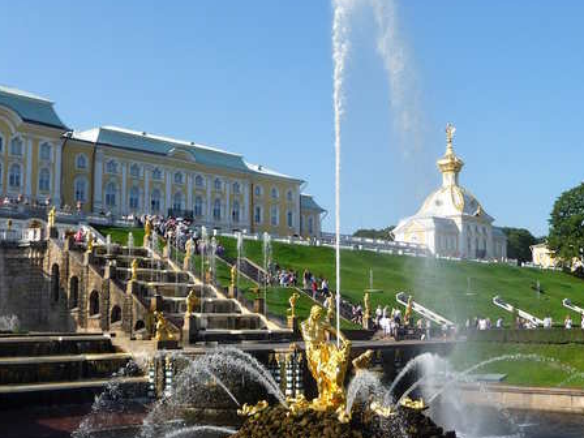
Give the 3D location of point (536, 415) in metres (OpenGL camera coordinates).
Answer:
(8.08, -6.49, -23.62)

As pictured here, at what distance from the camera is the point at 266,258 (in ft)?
180

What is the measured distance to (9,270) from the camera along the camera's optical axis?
126 feet

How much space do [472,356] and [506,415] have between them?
10.3 metres

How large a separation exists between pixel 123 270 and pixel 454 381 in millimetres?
17496

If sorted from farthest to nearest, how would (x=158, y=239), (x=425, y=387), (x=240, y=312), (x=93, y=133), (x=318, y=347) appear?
(x=93, y=133)
(x=158, y=239)
(x=240, y=312)
(x=425, y=387)
(x=318, y=347)

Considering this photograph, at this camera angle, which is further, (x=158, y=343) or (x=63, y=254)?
(x=63, y=254)

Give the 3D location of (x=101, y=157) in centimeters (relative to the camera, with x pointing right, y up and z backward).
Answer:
(-1964, 636, -7537)

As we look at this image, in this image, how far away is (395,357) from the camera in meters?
30.6

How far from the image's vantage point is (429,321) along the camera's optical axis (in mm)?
44555

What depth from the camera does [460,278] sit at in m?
65.8

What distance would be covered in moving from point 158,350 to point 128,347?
5.80ft

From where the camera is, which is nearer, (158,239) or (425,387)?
(425,387)

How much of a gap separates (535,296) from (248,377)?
43973mm

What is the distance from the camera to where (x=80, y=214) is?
58.7m

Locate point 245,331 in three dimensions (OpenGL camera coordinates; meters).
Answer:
(-2.02, -4.95, -31.80)

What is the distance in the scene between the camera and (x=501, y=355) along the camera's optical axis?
111 ft

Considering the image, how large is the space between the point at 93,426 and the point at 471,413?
12.1 m

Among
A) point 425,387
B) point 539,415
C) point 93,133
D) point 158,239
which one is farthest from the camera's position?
point 93,133

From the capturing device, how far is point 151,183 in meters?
79.3

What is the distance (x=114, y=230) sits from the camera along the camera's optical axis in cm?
5644

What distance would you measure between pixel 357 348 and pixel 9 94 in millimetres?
50327

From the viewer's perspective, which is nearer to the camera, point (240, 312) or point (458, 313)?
point (240, 312)
